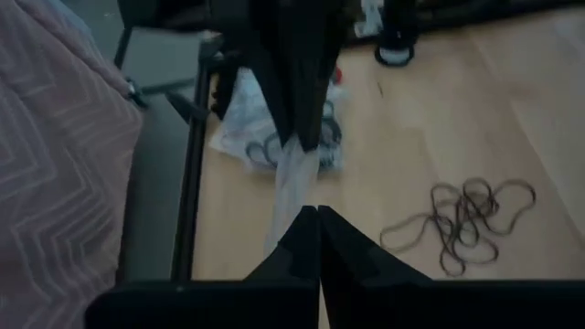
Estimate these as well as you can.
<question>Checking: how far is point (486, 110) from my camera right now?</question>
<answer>0.429 metres.</answer>
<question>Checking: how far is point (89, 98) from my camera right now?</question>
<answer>1.034 metres.</answer>
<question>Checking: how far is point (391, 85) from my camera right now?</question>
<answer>0.482 metres.</answer>
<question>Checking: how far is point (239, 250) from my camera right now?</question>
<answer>0.394 metres.</answer>
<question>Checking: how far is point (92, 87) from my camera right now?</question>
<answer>1.042 metres.</answer>
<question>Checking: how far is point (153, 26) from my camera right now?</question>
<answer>0.163 metres.</answer>
